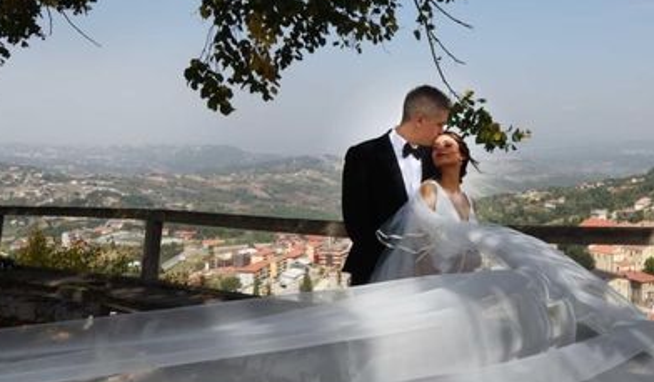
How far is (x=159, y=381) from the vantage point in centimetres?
188

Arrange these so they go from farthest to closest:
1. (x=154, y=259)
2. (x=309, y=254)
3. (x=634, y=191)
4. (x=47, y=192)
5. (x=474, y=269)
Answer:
(x=47, y=192) > (x=634, y=191) > (x=154, y=259) > (x=309, y=254) > (x=474, y=269)

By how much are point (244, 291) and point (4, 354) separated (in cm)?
324

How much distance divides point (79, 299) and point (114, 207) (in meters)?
1.03

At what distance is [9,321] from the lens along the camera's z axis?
21.2ft

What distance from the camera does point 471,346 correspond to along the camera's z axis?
1.82 metres

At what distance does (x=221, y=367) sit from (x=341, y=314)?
31 cm

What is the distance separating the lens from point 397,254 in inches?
111

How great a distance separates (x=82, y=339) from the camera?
2.13 meters

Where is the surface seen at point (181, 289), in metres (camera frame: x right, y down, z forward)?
(-0.95, 0.66, 5.55)

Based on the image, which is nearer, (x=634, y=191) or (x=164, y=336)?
(x=164, y=336)

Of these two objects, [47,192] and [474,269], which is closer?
[474,269]

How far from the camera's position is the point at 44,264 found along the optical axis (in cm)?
924

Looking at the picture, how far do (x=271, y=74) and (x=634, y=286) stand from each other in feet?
9.82

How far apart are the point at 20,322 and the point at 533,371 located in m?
5.44

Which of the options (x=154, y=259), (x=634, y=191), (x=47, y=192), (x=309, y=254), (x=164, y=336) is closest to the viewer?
(x=164, y=336)

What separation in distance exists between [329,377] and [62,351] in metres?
0.71

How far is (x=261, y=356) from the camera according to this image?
1906mm

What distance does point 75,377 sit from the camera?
6.13 ft

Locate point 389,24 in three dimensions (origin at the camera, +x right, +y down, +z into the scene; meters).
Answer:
(0.41, -1.10, 4.57)

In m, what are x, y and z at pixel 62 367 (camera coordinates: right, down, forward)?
(-0.59, 0.40, 1.95)

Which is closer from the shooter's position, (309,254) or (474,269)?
(474,269)

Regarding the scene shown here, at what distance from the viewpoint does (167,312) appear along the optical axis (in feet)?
7.40
